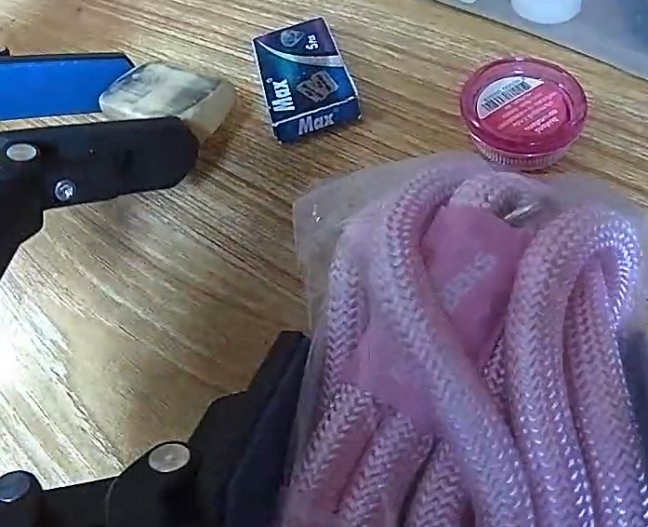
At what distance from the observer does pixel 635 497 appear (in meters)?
0.07

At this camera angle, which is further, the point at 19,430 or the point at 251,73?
the point at 251,73

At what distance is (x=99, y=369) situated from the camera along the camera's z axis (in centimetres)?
14.5

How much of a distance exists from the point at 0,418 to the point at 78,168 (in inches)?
3.18

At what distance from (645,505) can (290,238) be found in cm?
10.7

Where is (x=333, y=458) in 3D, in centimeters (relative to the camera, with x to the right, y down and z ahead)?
(0.0, 3.2, 9.2)

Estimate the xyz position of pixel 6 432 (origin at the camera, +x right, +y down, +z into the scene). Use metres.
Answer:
(-0.093, 0.049, 0.141)

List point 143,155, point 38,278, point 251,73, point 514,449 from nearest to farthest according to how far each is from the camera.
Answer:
point 514,449 < point 143,155 < point 38,278 < point 251,73

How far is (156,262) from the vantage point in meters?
0.16

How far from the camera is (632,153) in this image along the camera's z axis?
14.2 centimetres

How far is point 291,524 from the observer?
8.9cm

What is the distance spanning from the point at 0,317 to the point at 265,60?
0.12m

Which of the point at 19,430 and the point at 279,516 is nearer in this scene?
the point at 279,516

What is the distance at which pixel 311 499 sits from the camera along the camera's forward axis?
90mm

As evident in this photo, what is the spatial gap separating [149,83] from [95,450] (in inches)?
4.05

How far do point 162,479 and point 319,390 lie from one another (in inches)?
1.39

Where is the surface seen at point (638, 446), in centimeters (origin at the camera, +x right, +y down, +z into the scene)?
(4.8, 3.1, 7.9)

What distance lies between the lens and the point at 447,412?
91 millimetres

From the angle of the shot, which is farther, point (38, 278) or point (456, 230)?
point (38, 278)

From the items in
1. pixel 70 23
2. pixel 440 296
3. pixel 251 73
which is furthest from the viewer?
pixel 70 23

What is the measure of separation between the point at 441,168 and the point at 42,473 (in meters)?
0.13

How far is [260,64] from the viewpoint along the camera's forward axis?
0.18 m

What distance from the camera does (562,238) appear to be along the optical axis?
0.10m
